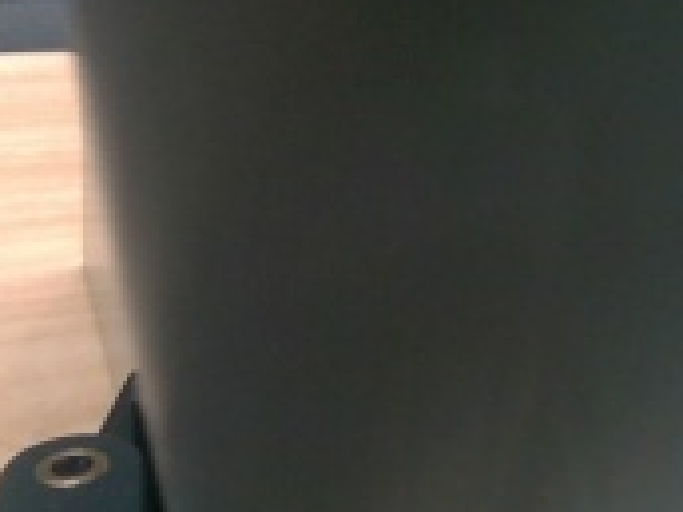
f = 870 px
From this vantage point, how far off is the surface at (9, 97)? Approximately 38.6 cm.
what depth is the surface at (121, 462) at Estimated at 7.8 cm.
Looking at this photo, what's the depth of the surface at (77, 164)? It's about 35.7 cm away.
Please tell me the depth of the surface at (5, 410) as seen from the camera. It's about 25.3 cm away.
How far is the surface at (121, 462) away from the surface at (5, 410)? approx 19.4 cm
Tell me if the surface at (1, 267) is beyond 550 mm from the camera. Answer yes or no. no
